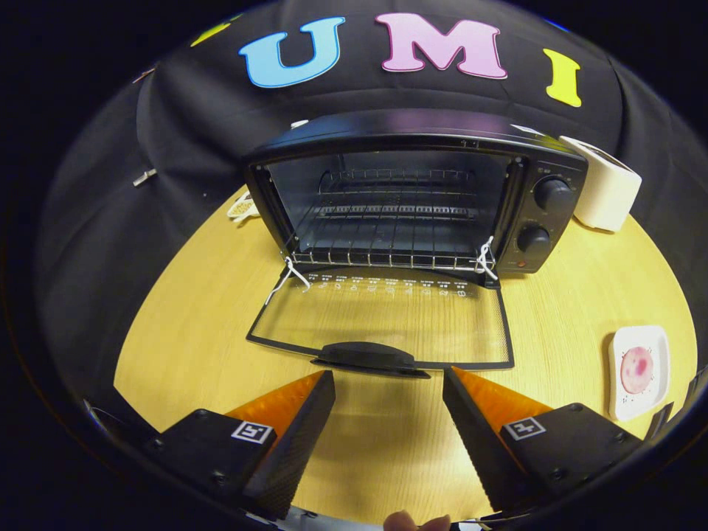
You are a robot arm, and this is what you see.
The round wooden table near (192, 332) sits 0.299 meters from the camera.
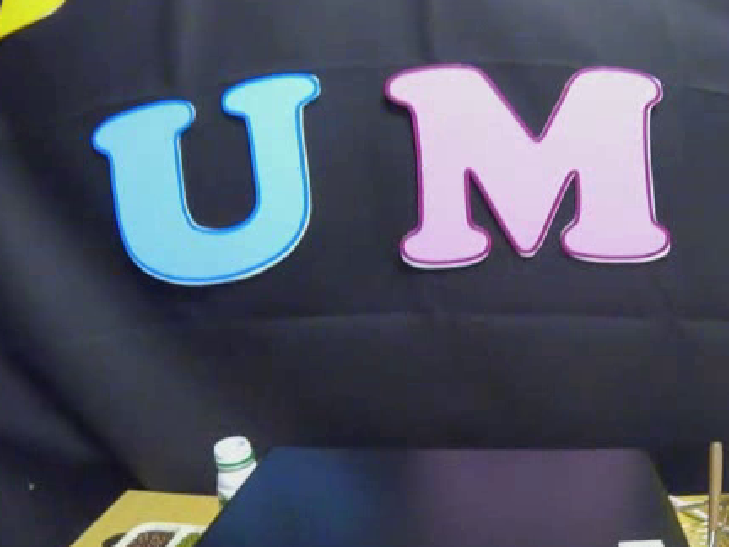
Point (44, 176) sits 0.781 meters from the camera.
